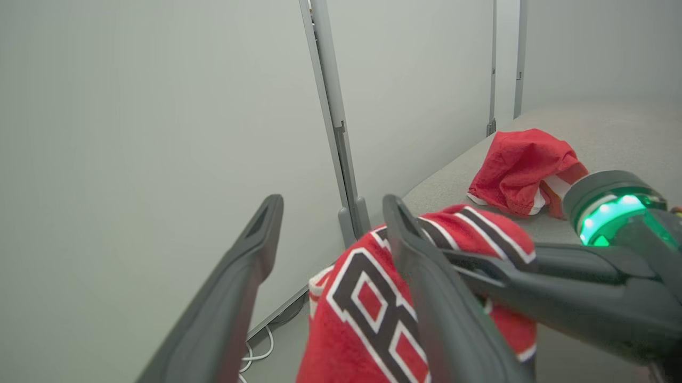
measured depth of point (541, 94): 118.3 cm
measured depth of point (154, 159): 46.7 cm
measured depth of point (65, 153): 38.4 cm
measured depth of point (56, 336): 41.2 cm
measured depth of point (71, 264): 41.3 cm
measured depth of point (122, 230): 45.4 cm
